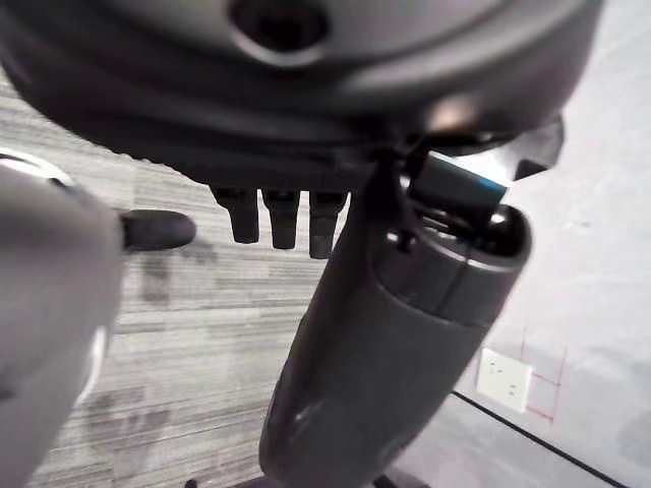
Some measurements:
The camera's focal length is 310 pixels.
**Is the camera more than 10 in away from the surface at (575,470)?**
Yep.

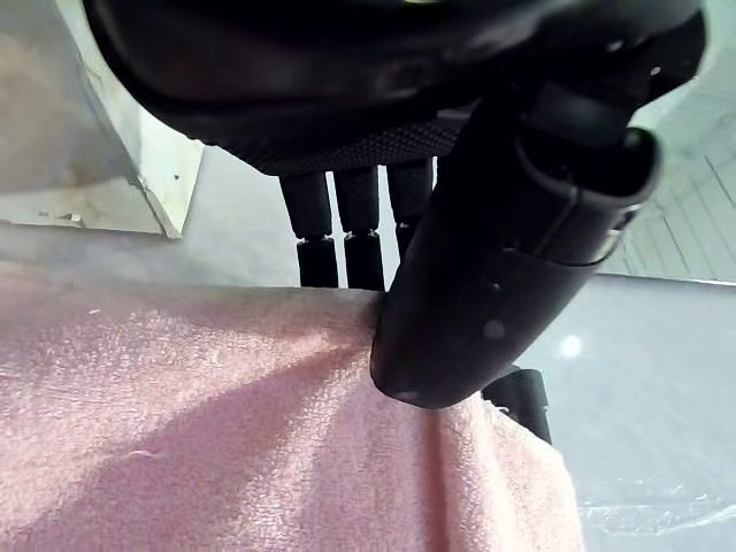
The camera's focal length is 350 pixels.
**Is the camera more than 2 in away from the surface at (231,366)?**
Yep.

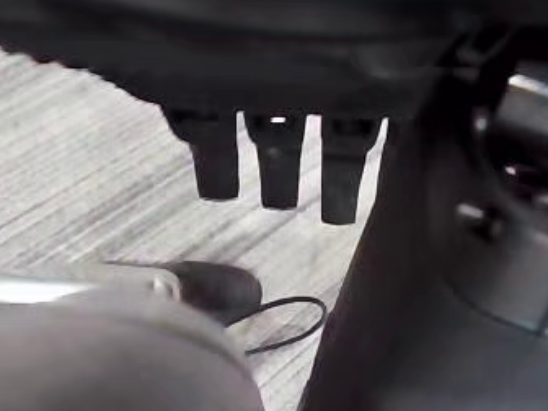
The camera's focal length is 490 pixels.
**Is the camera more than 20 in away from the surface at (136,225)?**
Yep.

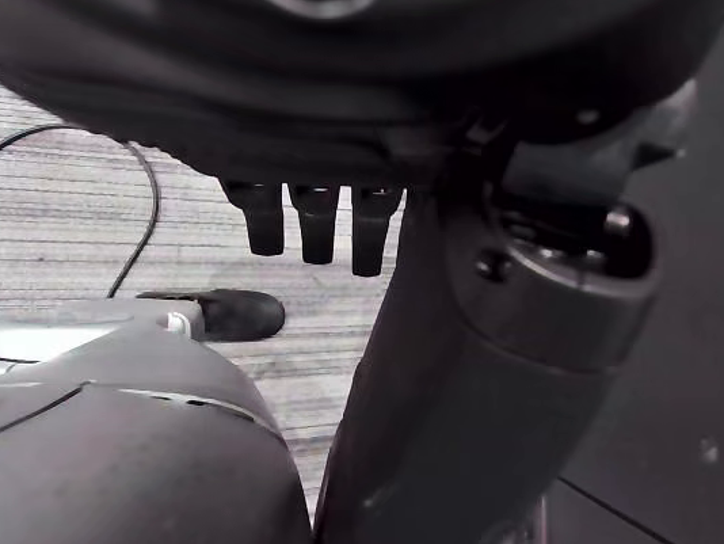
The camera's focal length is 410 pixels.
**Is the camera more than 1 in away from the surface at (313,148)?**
Yep.

